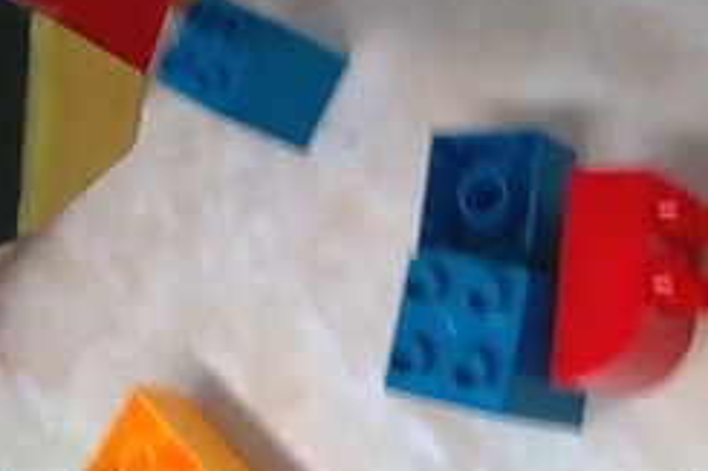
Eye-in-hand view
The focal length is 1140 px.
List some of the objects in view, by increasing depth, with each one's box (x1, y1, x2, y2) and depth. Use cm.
1. blue toy block: [384, 249, 587, 428], 24.6 cm
2. blue toy block: [419, 130, 575, 272], 27.8 cm

